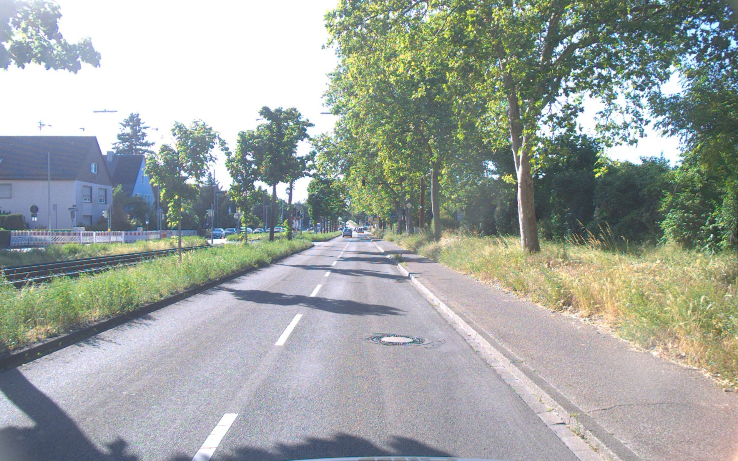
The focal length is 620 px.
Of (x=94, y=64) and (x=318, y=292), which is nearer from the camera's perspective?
(x=94, y=64)

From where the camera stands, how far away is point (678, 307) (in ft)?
22.9

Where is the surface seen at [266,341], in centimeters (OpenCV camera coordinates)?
(-145, 147, 834)

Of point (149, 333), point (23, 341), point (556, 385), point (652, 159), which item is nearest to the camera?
point (556, 385)

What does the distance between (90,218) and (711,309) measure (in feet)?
239

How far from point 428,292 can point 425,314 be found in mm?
3985

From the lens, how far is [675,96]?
15.3 metres

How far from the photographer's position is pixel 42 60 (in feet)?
31.8

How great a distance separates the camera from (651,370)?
640 cm

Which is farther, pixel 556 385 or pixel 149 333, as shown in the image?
pixel 149 333

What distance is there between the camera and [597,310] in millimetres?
9950

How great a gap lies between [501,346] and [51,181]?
69406 millimetres

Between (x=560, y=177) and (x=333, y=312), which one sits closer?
(x=333, y=312)

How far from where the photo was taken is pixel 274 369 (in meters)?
6.73

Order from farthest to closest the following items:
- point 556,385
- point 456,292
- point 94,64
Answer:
1. point 456,292
2. point 94,64
3. point 556,385

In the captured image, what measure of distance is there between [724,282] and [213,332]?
729cm

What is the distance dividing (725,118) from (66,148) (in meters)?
69.9

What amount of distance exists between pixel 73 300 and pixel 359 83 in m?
10.0

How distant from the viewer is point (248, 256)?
74.4ft

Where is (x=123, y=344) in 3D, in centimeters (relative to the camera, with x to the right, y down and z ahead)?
(-328, 147, 809)

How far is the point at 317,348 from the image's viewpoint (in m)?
7.98

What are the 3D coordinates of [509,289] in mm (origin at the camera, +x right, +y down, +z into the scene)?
(2971, 1325, 13749)

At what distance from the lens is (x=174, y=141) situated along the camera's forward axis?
18151 mm
